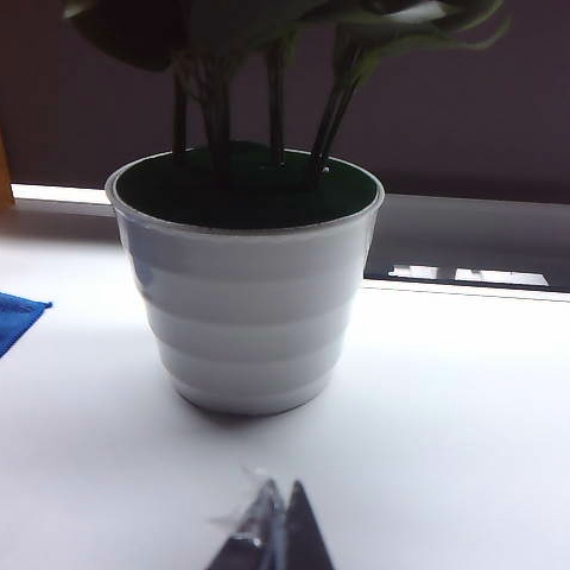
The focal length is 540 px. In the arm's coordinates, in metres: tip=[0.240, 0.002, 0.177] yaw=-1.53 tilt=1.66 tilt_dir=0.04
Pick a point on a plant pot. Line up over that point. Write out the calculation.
Plant pot: pixel (248, 305)
Spot straight below the gripper: below the picture
Error right in the picture: about -0.036 m
Error up in the picture: about 0.183 m
Picture right, in the arm's axes = (cos(yaw), sin(yaw)) = (cos(-1.53), sin(-1.53)) = (0.041, -0.999)
Picture up, in the arm's axes = (-sin(yaw), cos(yaw)) = (0.999, 0.041)
Move = error right * picture right + error up * picture up = -0.036 * (0.041, -0.999) + 0.183 * (0.999, 0.041) = (0.181, 0.043) m
Target = tip + move = (0.240, 0.002) + (0.181, 0.043) = (0.421, 0.045) m
Distance to move = sqrt(0.181^2 + 0.043^2) = 0.186 m
Lined up to begin with (within 0.02 m)? 0.186 >= 0.02, so no
